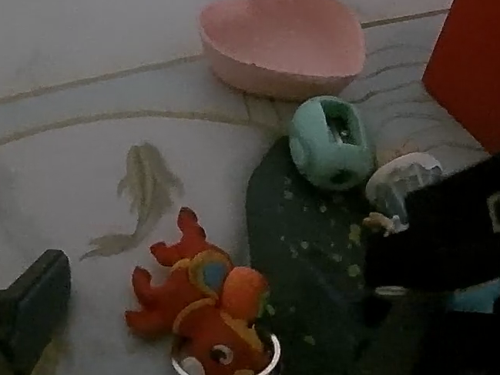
**Question:** Any idea how wide the teal pencil sharpener at (332,151) is? [inches]
**Answer:** 1.1

**Question:** Could you check which is nearer to the camera, the pink bowl at (293,43) or the teal pencil sharpener at (332,151)?
**Answer:** teal pencil sharpener

